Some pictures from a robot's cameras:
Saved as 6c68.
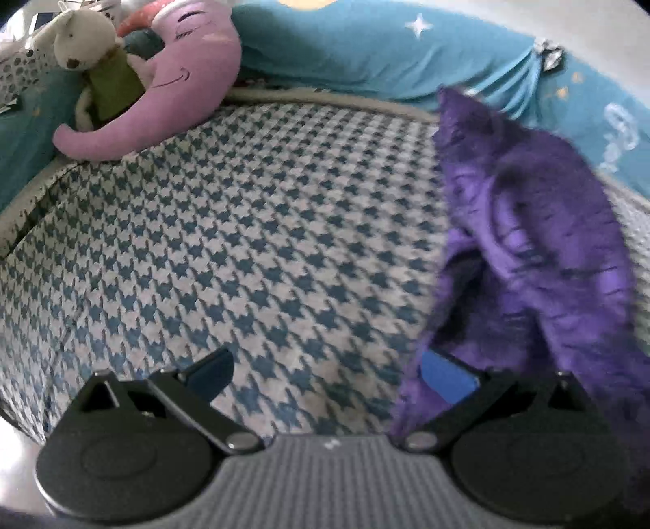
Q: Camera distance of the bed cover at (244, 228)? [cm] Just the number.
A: 23.8
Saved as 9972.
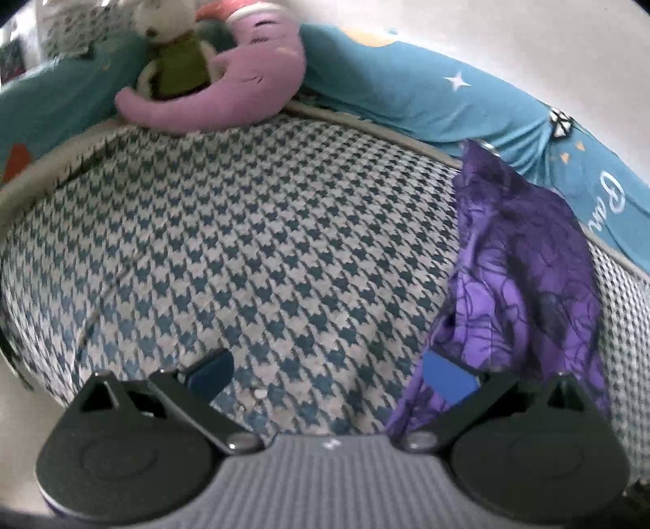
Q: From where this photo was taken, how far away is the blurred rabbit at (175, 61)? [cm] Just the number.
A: 35.0
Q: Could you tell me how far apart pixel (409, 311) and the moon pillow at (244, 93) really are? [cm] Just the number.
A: 34.5
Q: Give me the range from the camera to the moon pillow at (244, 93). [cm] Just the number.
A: 34.0
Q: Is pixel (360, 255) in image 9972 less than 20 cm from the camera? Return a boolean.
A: false
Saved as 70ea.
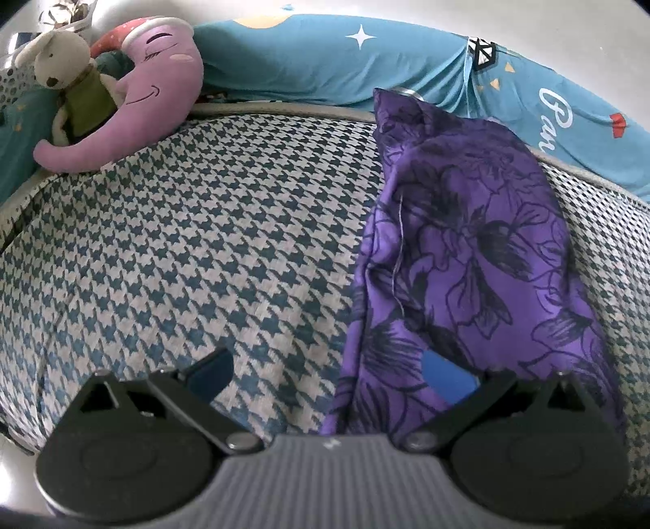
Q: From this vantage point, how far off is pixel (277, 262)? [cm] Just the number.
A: 23.5
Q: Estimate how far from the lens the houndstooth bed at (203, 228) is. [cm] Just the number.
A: 25.8
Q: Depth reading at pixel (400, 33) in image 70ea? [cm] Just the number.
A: 35.1
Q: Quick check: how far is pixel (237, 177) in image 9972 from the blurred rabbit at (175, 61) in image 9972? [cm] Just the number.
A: 28.2
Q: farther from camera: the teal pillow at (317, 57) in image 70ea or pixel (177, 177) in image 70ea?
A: teal pillow at (317, 57) in image 70ea
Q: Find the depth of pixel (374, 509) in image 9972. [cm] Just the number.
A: 4.2
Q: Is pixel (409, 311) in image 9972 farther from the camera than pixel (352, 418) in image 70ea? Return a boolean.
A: true
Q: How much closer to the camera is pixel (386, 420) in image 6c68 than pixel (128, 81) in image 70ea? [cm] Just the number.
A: 14.3
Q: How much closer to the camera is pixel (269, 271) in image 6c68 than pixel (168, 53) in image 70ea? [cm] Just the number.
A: 8.6
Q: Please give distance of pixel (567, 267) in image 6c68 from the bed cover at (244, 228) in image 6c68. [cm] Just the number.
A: 25.6
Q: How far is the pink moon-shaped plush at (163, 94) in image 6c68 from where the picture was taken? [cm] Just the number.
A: 26.6
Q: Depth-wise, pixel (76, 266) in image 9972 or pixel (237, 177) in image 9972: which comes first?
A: pixel (76, 266) in image 9972
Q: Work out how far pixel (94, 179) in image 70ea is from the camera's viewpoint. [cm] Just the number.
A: 26.8
